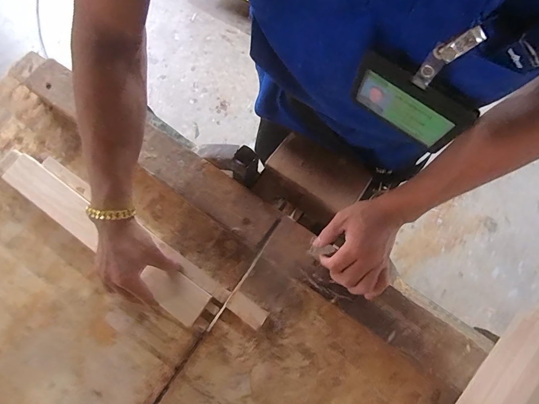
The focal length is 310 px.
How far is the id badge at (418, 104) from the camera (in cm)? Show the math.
Endpoints: (360, 64), (469, 127)
Real size ≈ 11.0 cm
Size in pixels = sqrt((469 - 360)^2 + (127 - 64)^2) = 126 px
Distance from the camera = focal length * real size / size in pixels = 310 * 11.0 / 126 = 27.1 cm
